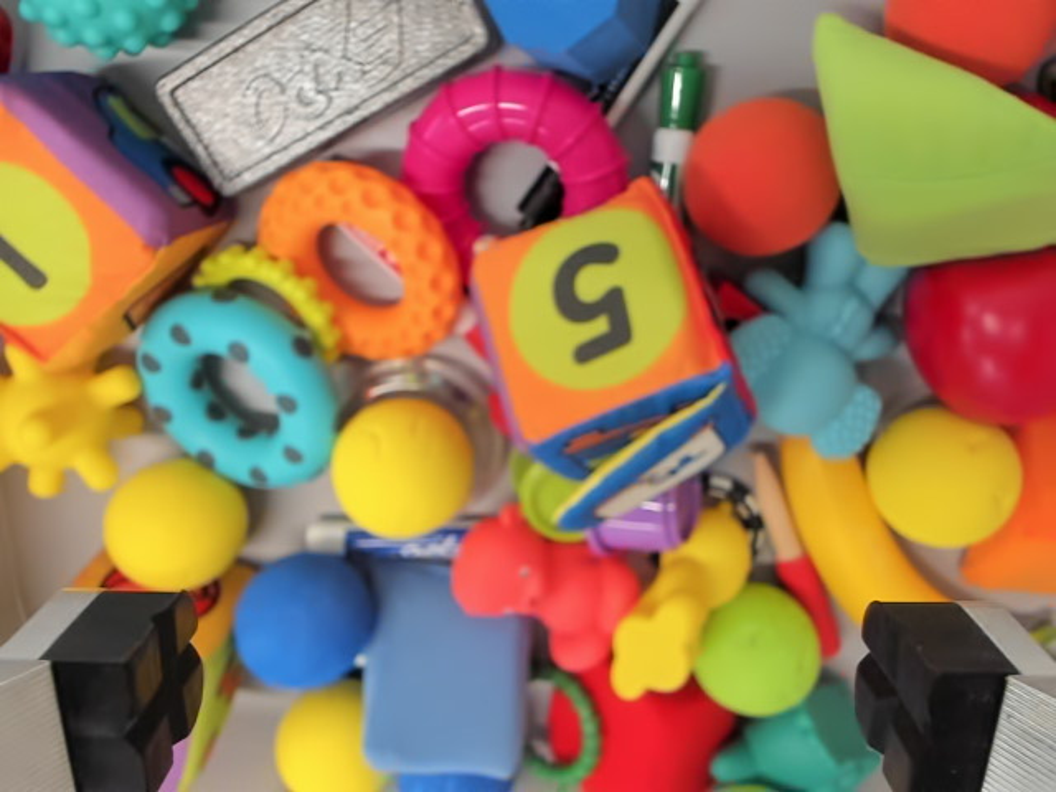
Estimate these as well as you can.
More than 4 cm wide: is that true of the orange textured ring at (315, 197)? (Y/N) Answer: Y
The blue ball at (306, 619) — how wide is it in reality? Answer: 6.2 cm
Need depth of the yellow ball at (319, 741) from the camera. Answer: 41.2 cm
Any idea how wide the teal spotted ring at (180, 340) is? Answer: 9.4 cm
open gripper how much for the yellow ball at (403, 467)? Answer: 5.9 cm
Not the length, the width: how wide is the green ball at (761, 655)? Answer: 6.0 cm
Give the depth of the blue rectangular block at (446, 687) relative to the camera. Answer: 39.0 cm
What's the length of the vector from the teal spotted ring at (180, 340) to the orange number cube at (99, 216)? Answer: 6.6 cm
